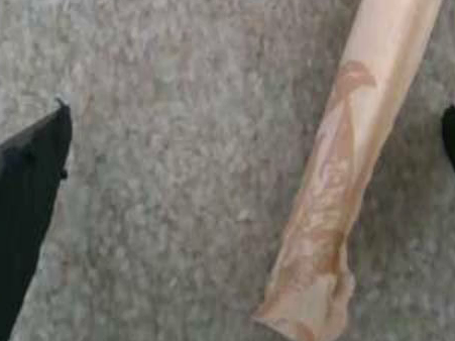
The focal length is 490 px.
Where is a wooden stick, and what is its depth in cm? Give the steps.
Pixel: (312, 279)
Edges: (348, 38), (418, 62)
Apparent size = sqrt((418 - 348)**2 + (62 - 38)**2) = 74 px
Actual size ~ 1.7 cm
Distance = focal length * actual size / apparent size = 490 * 1.7 / 74 = 11.3 cm
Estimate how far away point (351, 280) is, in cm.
11.6
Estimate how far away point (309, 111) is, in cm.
12.6
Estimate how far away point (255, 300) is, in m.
0.121
